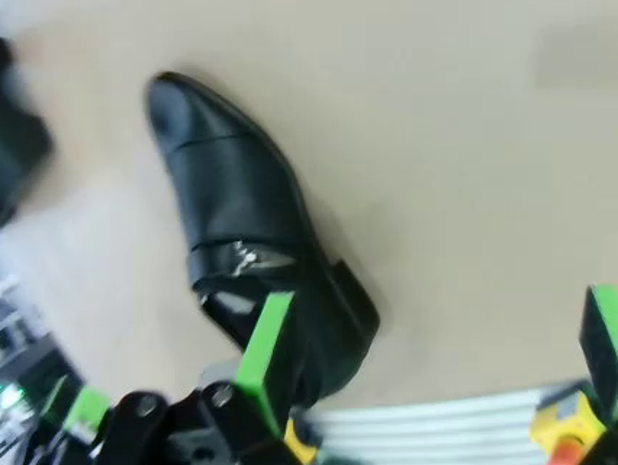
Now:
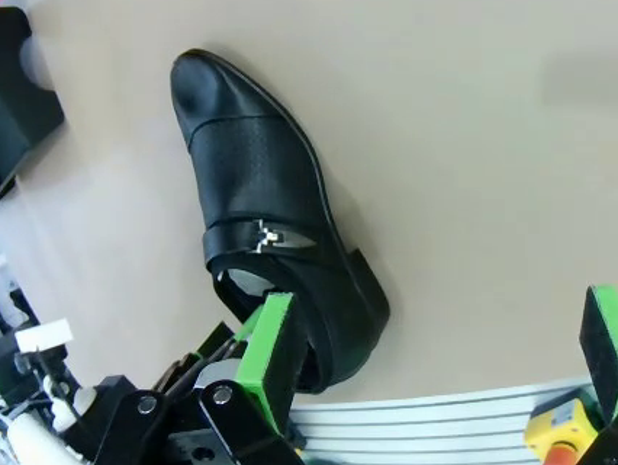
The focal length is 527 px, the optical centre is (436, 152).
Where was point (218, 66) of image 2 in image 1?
[188, 87]
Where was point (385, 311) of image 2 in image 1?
[373, 321]
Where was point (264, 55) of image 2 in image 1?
[233, 73]
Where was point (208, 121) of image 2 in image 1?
[182, 144]
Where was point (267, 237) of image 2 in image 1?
[246, 259]
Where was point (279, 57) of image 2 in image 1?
[247, 73]
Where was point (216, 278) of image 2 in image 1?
[201, 300]
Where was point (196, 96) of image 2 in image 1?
[170, 119]
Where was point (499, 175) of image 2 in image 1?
[475, 182]
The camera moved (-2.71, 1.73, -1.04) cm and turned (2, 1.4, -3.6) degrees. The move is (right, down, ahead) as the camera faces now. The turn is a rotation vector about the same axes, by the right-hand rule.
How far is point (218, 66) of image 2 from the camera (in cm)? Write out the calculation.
In image 1: (188, 87)
Lens distortion: too large to triangulate
Depth ≈ 36.9 cm
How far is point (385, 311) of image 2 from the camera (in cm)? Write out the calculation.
In image 1: (373, 321)
Lens distortion: too large to triangulate
Depth ≈ 40.1 cm
